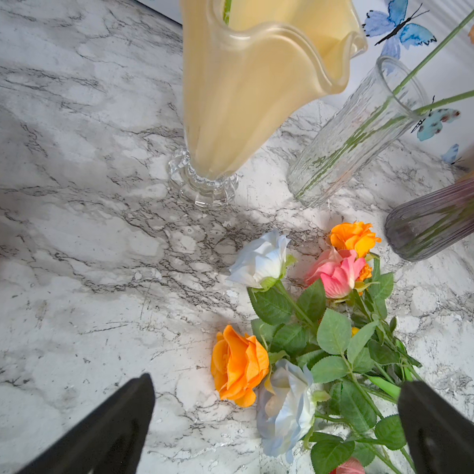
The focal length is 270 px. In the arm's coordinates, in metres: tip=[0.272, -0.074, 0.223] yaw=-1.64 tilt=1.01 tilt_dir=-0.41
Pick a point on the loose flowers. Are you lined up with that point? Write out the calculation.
Loose flowers: at (324, 337)
Going straight down, the gripper lands at: (177, 384)
Gap right in the picture ≈ 0.134 m
Gap up in the picture ≈ 0.041 m
Picture right, in the arm's axes = (cos(yaw), sin(yaw)) = (cos(-1.64), sin(-1.64)) = (-0.069, -0.998)
Picture up, in the arm's axes = (-sin(yaw), cos(yaw)) = (0.998, -0.069)
Move = gap right × picture right + gap up × picture up = 0.134 × (-0.069, -0.998) + 0.041 × (0.998, -0.069) = (0.032, -0.137) m
New position = tip + move = (0.272, -0.074) + (0.032, -0.137) = (0.304, -0.211) m
Distance to move = √(0.032² + (-0.137)²) = 0.141 m
Lined up (within 0.02 m)? 0.141 ≥ 0.02, so no
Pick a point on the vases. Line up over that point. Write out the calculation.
Vases: at (352, 135)
Going straight down, the gripper lands at: (177, 384)
Gap right in the picture ≈ 0.138 m
Gap up in the picture ≈ 0.246 m
Picture right, in the arm's axes = (cos(yaw), sin(yaw)) = (cos(-1.64), sin(-1.64)) = (-0.069, -0.998)
Picture up, in the arm's axes = (-sin(yaw), cos(yaw)) = (0.998, -0.069)
Move = gap right × picture right + gap up × picture up = 0.138 × (-0.069, -0.998) + 0.246 × (0.998, -0.069) = (0.236, -0.155) m
New position = tip + move = (0.272, -0.074) + (0.236, -0.155) = (0.508, -0.229) m
Distance to move = √(0.236² + (-0.155)²) = 0.282 m
Lined up already (within 0.02 m)? 0.282 ≥ 0.02, so no
